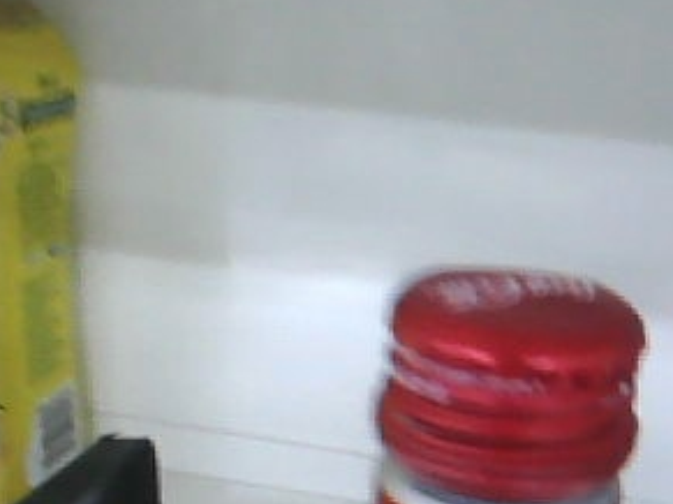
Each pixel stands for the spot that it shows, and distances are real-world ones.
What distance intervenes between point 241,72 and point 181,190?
2.01 inches

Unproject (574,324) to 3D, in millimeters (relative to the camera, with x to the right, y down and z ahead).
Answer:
(24, 7, 112)

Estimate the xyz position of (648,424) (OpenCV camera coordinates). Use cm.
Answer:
(11.2, 6.3, 40.3)

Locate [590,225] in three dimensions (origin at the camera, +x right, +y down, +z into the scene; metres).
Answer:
(0.087, -0.009, 0.386)

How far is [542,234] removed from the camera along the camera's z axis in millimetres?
392

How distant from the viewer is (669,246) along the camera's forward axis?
381 millimetres

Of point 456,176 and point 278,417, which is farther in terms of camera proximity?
point 278,417

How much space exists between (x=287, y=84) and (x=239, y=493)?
15.9cm

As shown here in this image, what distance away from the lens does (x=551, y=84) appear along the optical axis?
14.78 inches

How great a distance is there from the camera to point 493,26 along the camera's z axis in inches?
14.79

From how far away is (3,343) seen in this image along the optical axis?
0.39m

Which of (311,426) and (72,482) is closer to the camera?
(72,482)

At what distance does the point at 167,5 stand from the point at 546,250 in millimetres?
157

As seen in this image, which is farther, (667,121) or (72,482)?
(667,121)

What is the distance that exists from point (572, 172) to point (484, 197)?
0.03 m

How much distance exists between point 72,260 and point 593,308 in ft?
1.14

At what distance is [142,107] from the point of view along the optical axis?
423 millimetres

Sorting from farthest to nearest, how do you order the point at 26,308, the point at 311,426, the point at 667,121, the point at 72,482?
the point at 311,426 → the point at 26,308 → the point at 667,121 → the point at 72,482

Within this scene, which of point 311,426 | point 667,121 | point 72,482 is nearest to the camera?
point 72,482

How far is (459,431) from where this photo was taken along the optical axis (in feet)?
0.36

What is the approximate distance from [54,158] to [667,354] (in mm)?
223

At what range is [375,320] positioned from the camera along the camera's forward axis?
42.2 centimetres

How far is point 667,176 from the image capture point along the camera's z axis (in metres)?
0.37
